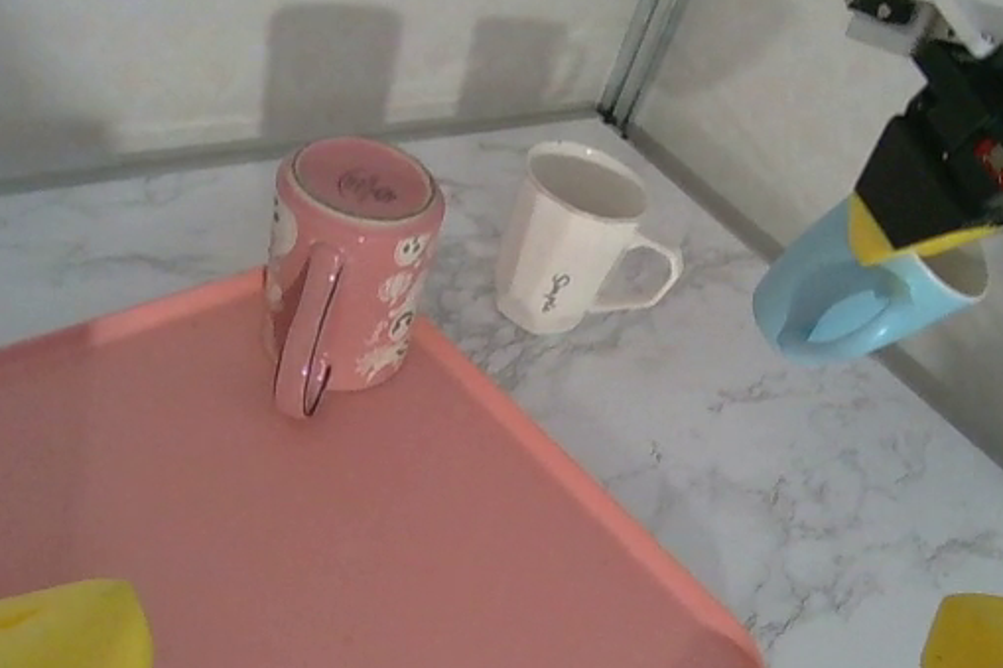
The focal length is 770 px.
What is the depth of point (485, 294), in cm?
55.3
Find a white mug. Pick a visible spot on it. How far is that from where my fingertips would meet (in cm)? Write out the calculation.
Where the fingertips would meet: at (537, 629), depth ≈ 9.5 cm
White mug: at (596, 229), depth ≈ 45.9 cm
Forward = object depth − fingertip depth = 45.9 − 9.5 = 36.4 cm
Right of the fingertips ≈ 3.9 cm
Down from the fingertips ≈ -12.4 cm
Distance = √(forward² + right² + down²) = √(36.4² + 3.9² + (-12.4)²) = 38.7 cm
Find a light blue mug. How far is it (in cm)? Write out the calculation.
Position in the image: (828, 308)
Opposite edges: (832, 212), (895, 339)
Size in the image = √((895 − 832)² + (339 − 212)²) = 142 px
Actual size ≈ 7.1 cm
Depth = focal length × actual size ÷ size in the image = 770 × 7.1 ÷ 142 = 38.5 cm
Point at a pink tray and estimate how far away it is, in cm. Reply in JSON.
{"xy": [434, 657], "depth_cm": 35.9}
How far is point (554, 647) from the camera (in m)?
0.381
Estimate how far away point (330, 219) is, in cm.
36.7
